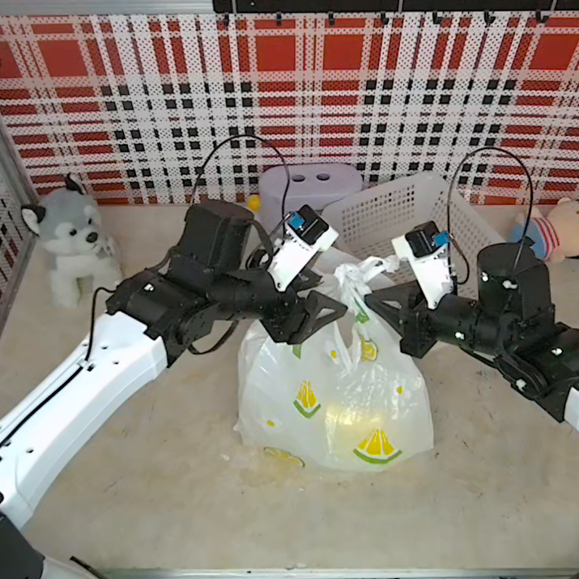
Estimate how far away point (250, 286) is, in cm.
64.0
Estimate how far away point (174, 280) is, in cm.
59.4
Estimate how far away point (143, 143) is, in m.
1.159
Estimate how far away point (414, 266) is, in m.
0.668
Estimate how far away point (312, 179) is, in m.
1.142
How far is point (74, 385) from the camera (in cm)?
47.7
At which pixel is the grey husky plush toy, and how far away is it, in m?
(83, 256), 1.009 m
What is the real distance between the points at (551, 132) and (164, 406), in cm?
87.9
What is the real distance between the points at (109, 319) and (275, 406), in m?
0.318
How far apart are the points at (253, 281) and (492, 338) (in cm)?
26.4
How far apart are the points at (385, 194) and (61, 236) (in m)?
0.588
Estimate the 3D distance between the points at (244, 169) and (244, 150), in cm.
5.3
